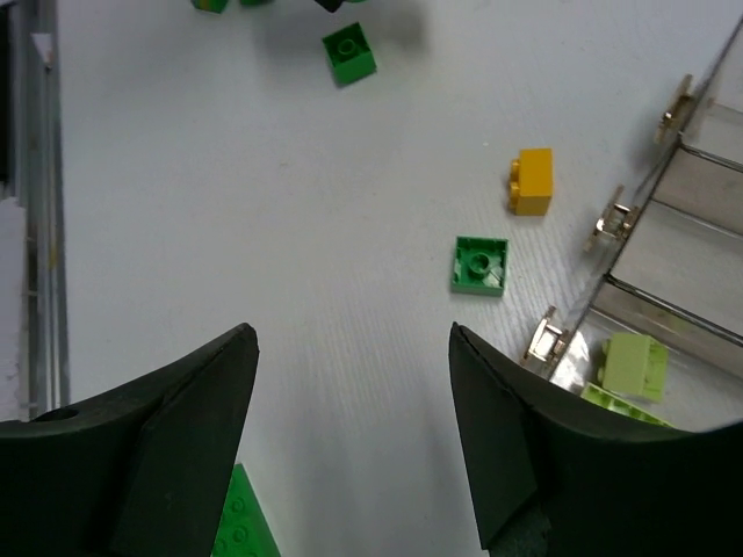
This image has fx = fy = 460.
Looking at the image, are the gripper's fingertips to the left or to the right of the green lego at (480, 266)?
Answer: Left
To reach the pale yellow-green lego at (635, 367), does the green lego at (480, 266) need to go left or right, judging by the image?
Answer: Right
Can you tell me whether the yellow lego at (532, 181) is more than 5 inches from the gripper's fingertips in a straight line?
Answer: Yes
